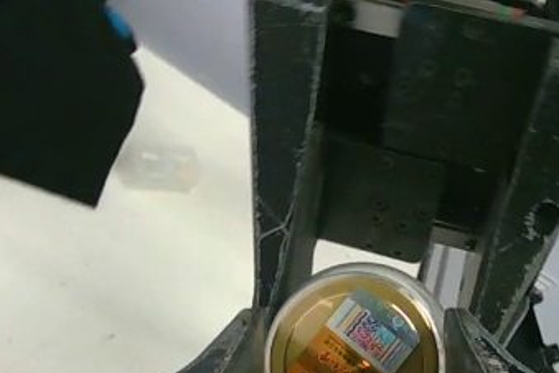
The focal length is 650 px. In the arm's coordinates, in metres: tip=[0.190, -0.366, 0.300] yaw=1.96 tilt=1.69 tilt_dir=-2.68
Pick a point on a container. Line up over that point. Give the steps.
Container: pixel (353, 349)
Where the gripper would land: (355, 319)
Gap right in the image ~ -0.003 m
Gap up in the image ~ -0.013 m
Image right, in the arm's axes = (cos(yaw), sin(yaw)) = (cos(1.96), sin(1.96)) = (-0.379, 0.925)
Image up, in the arm's axes = (-sin(yaw), cos(yaw)) = (-0.925, -0.379)
Move = gap right * image right + gap up * image up = -0.003 * (-0.379, 0.925) + (-0.013) * (-0.925, -0.379) = (0.013, 0.002) m
New position = tip + move = (0.190, -0.366) + (0.013, 0.002) = (0.203, -0.364) m
Length of the move = sqrt(0.013**2 + 0.002**2) = 0.013 m
Lined up before the move (within 0.02 m)? 0.013 < 0.02, so yes
